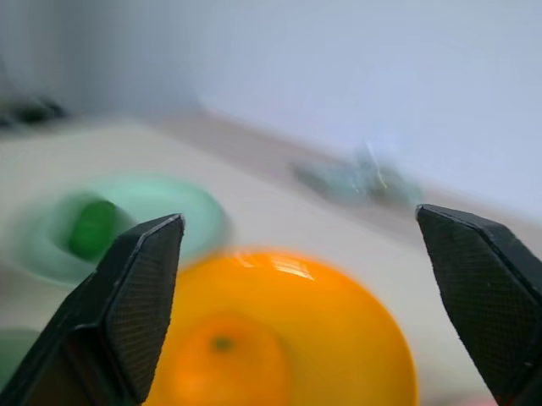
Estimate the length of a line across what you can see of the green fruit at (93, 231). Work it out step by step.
Actual size ≈ 5.9 cm
Endpoints: (77, 257), (111, 203)
Size in pixels = sqrt((111 - 77)^2 + (257 - 203)^2) = 64 px
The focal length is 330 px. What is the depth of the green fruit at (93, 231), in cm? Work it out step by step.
Distance from the camera = focal length * actual size / size in pixels = 330 * 5.9 / 64 = 30.4 cm
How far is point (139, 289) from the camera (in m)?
0.068
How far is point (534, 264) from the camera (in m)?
0.065
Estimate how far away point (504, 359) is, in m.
0.065
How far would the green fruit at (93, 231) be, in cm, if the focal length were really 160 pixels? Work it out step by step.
Distance from the camera = focal length * actual size / size in pixels = 160 * 5.9 / 64 = 14.8 cm
